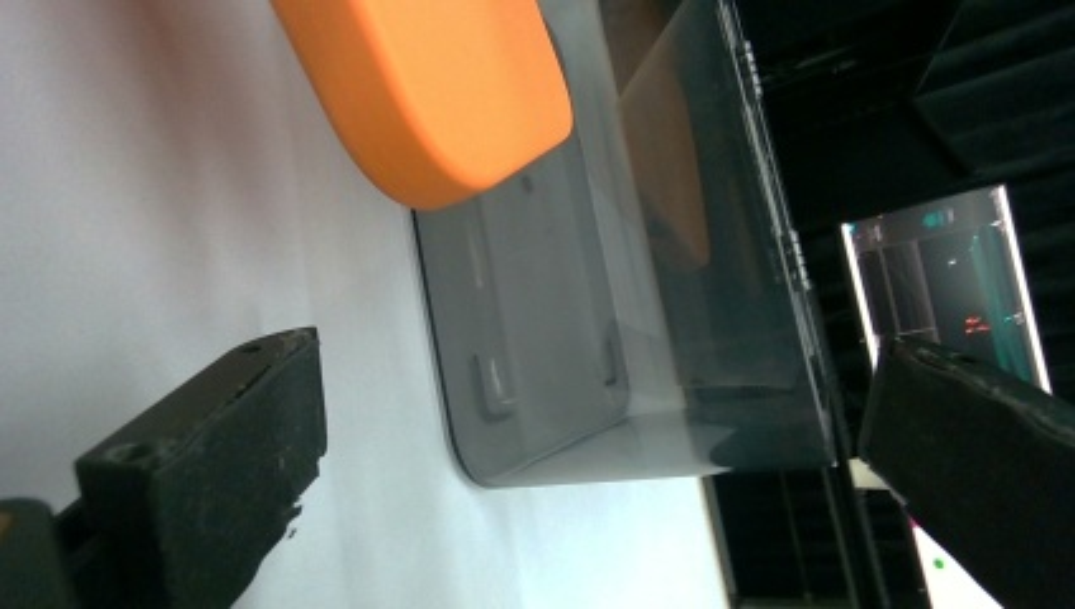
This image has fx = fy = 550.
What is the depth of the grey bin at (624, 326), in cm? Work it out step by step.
Real size ≈ 9.8 cm
Opposite edges: (425, 272), (786, 218)
Size in pixels = √((786 − 425)² + (272 − 218)²) = 365 px
Depth = focal length × real size ÷ size in pixels = 550 × 9.8 ÷ 365 = 14.8 cm
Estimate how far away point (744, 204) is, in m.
0.120
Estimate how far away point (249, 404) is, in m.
0.066
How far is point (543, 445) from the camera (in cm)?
14.7
